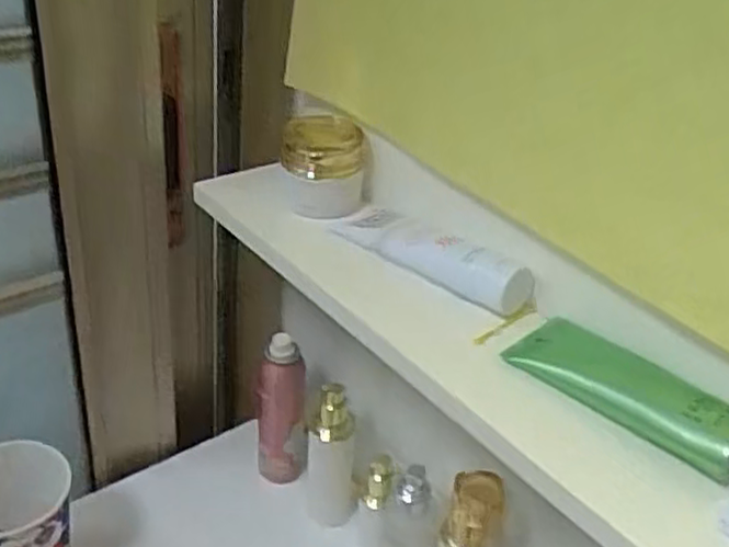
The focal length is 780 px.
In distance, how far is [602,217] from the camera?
678 millimetres

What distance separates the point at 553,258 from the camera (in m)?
0.479

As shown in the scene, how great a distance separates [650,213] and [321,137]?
0.952ft

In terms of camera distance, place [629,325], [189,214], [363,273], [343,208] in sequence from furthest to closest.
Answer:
[189,214], [343,208], [363,273], [629,325]

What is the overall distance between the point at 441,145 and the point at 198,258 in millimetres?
247

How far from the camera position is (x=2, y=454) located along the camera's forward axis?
62.0 cm

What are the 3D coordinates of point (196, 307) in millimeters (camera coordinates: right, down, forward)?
(-161, 32, 740)

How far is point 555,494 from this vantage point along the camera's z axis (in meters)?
0.391

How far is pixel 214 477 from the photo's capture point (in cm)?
77.0

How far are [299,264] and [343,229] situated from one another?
0.045 meters

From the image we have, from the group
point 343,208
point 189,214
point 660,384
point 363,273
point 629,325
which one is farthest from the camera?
point 189,214

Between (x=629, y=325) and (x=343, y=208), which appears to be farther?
(x=343, y=208)

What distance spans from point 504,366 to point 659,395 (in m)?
0.086

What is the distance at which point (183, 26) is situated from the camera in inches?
25.08

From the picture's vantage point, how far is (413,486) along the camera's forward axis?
59.5 cm

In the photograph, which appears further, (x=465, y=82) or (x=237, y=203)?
(x=237, y=203)

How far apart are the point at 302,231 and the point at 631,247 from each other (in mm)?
319

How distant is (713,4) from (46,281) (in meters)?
0.518

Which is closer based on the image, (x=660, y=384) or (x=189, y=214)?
(x=660, y=384)

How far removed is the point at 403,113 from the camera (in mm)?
571

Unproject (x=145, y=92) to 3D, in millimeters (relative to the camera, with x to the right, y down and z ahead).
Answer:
(-165, -136, 582)

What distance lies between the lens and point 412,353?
17.64 inches

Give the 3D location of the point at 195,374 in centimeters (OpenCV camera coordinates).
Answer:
(-17.0, 10.1, 77.8)
